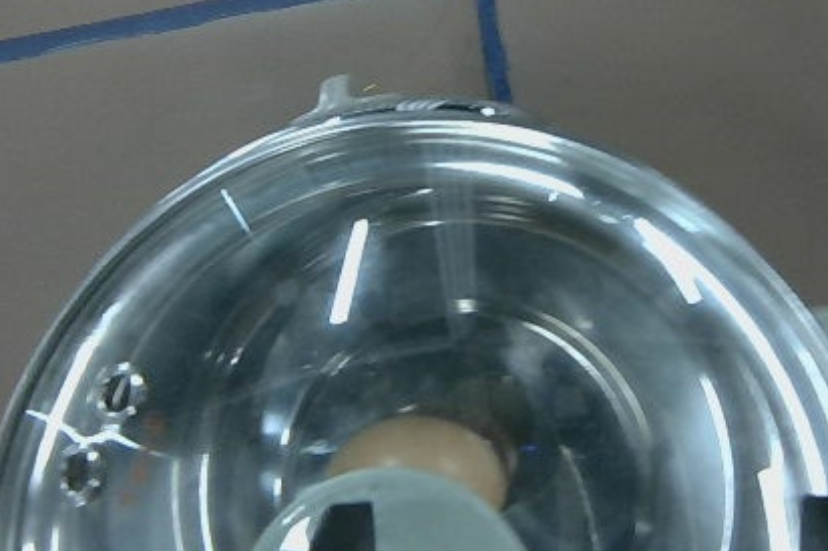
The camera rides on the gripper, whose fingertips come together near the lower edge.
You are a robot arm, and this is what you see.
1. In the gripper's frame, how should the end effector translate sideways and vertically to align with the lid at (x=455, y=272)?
You'd move 3.2 cm left and 2.1 cm up.
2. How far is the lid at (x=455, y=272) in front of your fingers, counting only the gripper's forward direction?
15.0 cm along the approach axis.
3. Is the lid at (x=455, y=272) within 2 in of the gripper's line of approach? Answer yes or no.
Yes.
